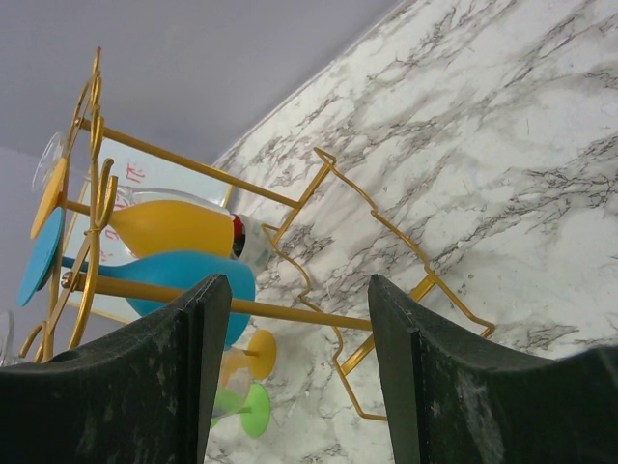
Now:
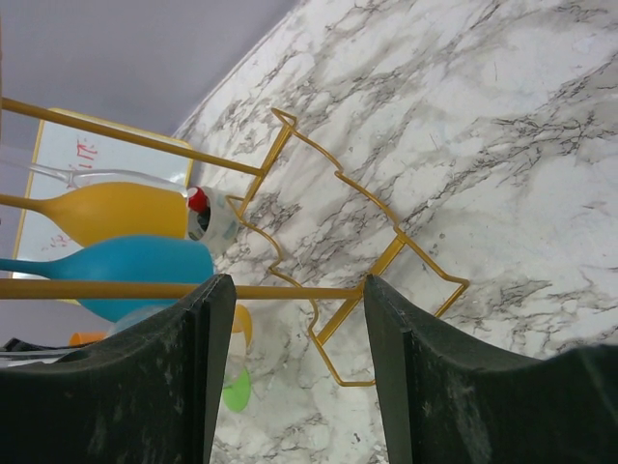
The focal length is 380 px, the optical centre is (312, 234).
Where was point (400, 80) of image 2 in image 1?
[435, 129]
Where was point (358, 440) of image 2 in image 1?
out of view
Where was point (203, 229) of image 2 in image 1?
[236, 255]
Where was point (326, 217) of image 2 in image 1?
[358, 252]
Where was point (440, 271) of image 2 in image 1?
[468, 311]
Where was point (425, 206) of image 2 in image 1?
[455, 247]
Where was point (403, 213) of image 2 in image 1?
[433, 252]
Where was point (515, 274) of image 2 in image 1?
[542, 317]
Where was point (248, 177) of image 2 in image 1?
[284, 208]
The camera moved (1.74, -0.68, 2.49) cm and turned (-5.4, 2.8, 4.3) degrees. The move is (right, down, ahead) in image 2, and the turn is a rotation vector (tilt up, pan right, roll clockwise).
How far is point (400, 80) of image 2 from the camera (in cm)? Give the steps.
Same point in image 1: (435, 129)
Lens distortion: small
With the camera's turn undone = (435, 129) rotated by (5.4, -2.8, -4.3) degrees = (409, 83)
Parallax in x = 409 - 400 = 9 px, too small to triangulate
Depth by eye ≈ 43.2 cm
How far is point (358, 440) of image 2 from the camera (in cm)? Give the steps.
Same point in image 1: out of view, so can't triangulate
Depth by eye ≈ 39.9 cm
